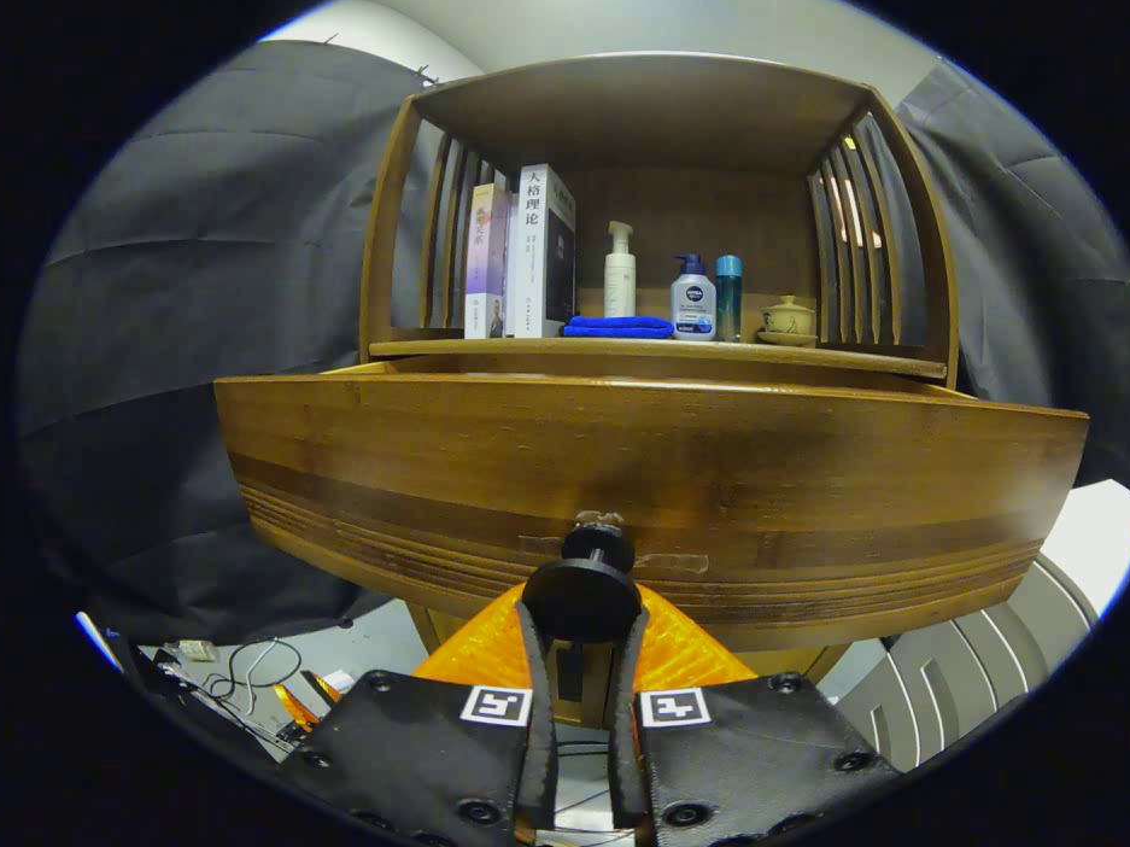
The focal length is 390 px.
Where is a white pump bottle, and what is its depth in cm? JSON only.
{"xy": [618, 263], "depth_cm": 49.8}
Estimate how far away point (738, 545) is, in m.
0.16
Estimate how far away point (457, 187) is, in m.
0.42
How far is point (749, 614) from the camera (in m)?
0.16
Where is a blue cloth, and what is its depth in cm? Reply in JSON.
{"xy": [628, 326], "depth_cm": 46.7}
